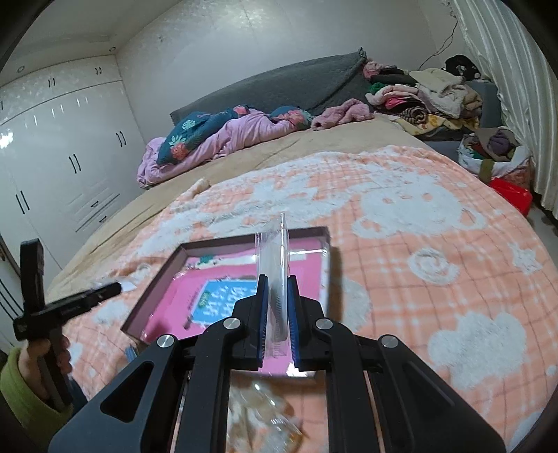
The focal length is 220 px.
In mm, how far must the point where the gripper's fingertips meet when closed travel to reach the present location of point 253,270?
217

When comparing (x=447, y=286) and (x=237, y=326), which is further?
(x=447, y=286)

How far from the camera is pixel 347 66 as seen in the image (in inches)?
57.10

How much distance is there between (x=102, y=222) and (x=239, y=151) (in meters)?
1.815

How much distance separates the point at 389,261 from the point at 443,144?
145.9 cm

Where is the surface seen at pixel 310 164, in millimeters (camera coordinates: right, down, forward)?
(115, -219, 703)

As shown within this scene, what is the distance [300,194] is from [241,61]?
2.085 metres

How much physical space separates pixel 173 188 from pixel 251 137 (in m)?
0.644

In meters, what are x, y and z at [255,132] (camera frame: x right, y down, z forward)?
(-0.156, -0.678, 1.397)

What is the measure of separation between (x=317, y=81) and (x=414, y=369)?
2110 mm

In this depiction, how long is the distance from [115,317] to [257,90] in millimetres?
2093

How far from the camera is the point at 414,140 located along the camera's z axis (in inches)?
26.38

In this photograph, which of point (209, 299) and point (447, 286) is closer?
point (447, 286)

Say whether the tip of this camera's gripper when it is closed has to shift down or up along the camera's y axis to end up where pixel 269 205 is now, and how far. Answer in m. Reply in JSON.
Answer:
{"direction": "up", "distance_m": 0.096}

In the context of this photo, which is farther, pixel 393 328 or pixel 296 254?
pixel 296 254

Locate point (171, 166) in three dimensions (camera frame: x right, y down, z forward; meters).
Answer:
(-0.826, -0.494, 1.482)

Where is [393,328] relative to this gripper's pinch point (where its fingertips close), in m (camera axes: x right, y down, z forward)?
(0.123, 0.070, 0.057)

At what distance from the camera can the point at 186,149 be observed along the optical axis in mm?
1415

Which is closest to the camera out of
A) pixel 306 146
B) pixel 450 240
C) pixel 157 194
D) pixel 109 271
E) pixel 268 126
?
pixel 450 240

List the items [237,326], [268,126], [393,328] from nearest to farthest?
1. [237,326]
2. [393,328]
3. [268,126]

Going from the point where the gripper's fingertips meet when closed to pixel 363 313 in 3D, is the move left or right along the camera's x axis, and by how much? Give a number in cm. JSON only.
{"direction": "right", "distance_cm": 9.7}

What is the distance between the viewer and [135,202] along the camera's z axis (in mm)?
1283

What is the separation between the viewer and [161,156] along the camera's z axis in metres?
1.409

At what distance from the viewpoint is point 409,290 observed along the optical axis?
0.217 m

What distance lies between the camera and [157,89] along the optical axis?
196.6 cm

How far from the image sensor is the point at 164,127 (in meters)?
2.270

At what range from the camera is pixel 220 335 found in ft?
0.227
